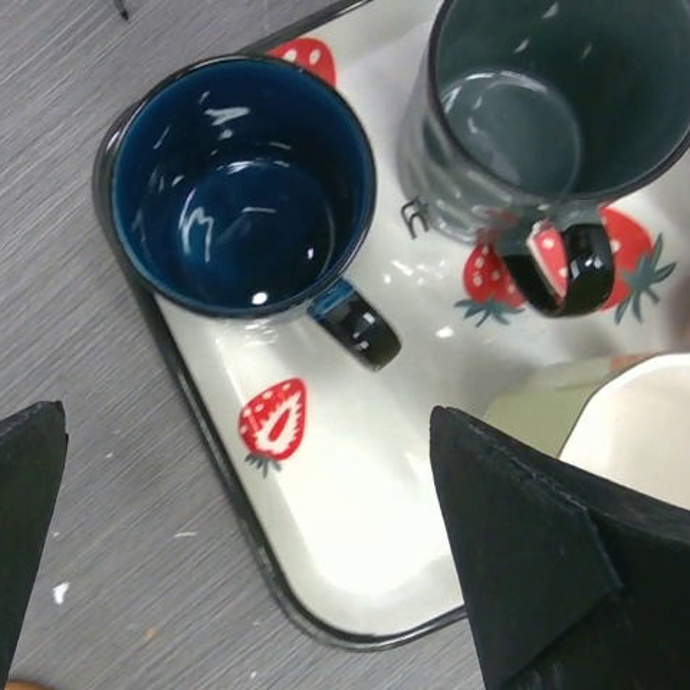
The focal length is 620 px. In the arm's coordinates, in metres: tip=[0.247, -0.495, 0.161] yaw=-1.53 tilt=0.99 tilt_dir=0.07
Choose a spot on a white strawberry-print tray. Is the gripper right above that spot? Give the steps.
White strawberry-print tray: at (312, 420)
Spot straight below the gripper: (262, 422)
Gap right in the picture ≈ 0.023 m
Gap up in the picture ≈ 0.000 m
Picture right, in the arm's axes = (cos(yaw), sin(yaw)) = (cos(-1.53), sin(-1.53)) = (0.041, -0.999)
Picture up, in the arm's axes = (-sin(yaw), cos(yaw)) = (0.999, 0.041)
Move = gap right · picture right + gap up · picture up = 0.023 · (0.041, -0.999) + 0.000 · (0.999, 0.041) = (0.001, -0.023) m
New position = tip + move = (0.247, -0.495) + (0.001, -0.023) = (0.248, -0.518) m
Length of the move = √(0.001² + (-0.023)²) = 0.023 m
Lined up (within 0.02 m)? 0.023 ≥ 0.02, so no
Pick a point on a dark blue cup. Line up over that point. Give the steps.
Dark blue cup: at (240, 197)
Spot straight below the gripper: (262, 422)
Gap right in the picture ≈ -0.009 m
Gap up in the picture ≈ 0.101 m
Picture right, in the arm's axes = (cos(yaw), sin(yaw)) = (cos(-1.53), sin(-1.53)) = (0.041, -0.999)
Picture up, in the arm's axes = (-sin(yaw), cos(yaw)) = (0.999, 0.041)
Move = gap right · picture right + gap up · picture up = -0.009 · (0.041, -0.999) + 0.101 · (0.999, 0.041) = (0.101, 0.013) m
New position = tip + move = (0.247, -0.495) + (0.101, 0.013) = (0.348, -0.482) m
Length of the move = √(0.101² + 0.013²) = 0.102 m
Lined up before moving (within 0.02 m)? 0.102 ≥ 0.02, so no
